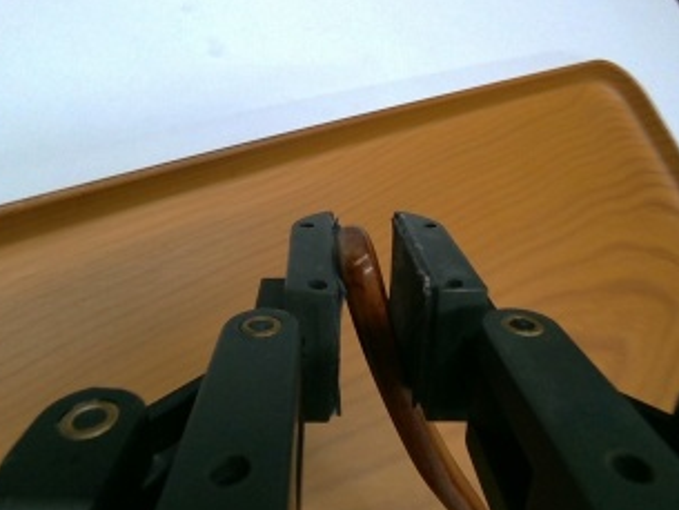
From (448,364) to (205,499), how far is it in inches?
1.88

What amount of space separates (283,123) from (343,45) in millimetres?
56

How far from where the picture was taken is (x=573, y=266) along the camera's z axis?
23.7 cm

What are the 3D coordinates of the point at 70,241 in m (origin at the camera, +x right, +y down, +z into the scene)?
(-0.078, -0.004, 0.138)

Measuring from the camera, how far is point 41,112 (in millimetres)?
149

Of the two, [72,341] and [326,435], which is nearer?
[72,341]

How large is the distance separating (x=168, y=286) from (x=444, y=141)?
140mm

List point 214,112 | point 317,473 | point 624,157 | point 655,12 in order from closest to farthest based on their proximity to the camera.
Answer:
1. point 317,473
2. point 214,112
3. point 624,157
4. point 655,12

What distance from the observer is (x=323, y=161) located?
0.618 feet

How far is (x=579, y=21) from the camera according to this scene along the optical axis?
1.051 feet

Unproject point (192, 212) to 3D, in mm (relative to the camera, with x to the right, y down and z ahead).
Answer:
(-48, -14, 158)

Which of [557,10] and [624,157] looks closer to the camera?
[624,157]

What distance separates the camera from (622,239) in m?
0.262

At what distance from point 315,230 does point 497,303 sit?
5.08 inches

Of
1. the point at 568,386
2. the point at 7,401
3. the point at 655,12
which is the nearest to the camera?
the point at 568,386

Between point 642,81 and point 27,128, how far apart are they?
1.205 feet

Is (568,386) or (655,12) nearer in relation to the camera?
(568,386)

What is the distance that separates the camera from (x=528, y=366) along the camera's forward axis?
0.066m

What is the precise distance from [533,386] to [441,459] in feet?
0.144

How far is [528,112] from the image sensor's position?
26.0 cm

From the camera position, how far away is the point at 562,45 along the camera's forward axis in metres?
0.301

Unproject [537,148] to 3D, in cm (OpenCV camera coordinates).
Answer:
(10.3, -5.6, 25.3)

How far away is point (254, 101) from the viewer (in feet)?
0.611
